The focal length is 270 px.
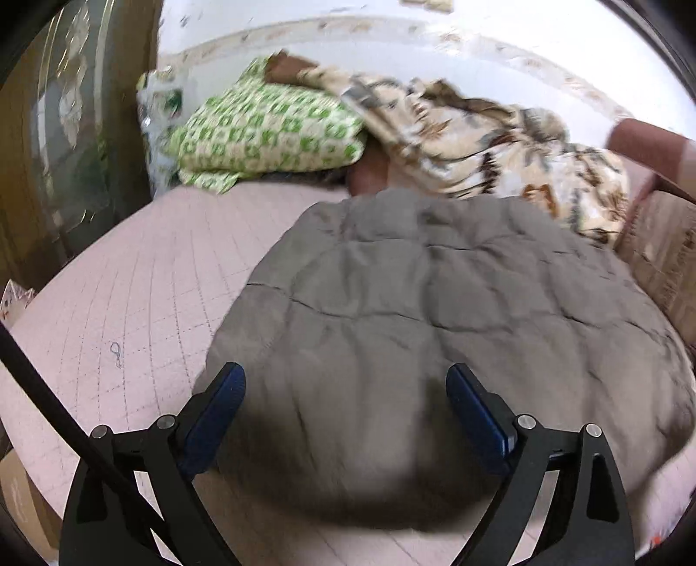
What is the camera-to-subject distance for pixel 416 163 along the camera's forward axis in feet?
1.666

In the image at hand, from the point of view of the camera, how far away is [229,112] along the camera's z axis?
49.7 cm

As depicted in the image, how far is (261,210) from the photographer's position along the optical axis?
0.492 metres

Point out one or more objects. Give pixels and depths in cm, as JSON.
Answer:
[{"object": "pink bed", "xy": [131, 305], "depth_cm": 25.1}, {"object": "patterned blanket", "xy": [500, 144], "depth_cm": 50.2}]

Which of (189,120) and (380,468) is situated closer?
(380,468)

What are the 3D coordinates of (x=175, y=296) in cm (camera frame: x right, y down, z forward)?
(-20.6, 0.7, 27.5)

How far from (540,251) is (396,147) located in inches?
16.67

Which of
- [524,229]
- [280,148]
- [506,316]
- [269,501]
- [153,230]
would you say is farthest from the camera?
[280,148]

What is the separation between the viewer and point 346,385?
0.119 m

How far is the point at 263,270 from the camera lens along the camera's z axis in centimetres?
19.7

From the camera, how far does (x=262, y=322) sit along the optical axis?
0.150 metres

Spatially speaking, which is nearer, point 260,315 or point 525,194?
point 260,315

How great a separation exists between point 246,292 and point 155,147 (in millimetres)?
922

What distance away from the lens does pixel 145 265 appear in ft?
1.061

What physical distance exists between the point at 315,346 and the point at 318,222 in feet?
0.568

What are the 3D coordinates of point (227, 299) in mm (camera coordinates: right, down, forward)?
(-133, 10, 280)

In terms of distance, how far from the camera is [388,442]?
99 mm

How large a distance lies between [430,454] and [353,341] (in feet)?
0.226
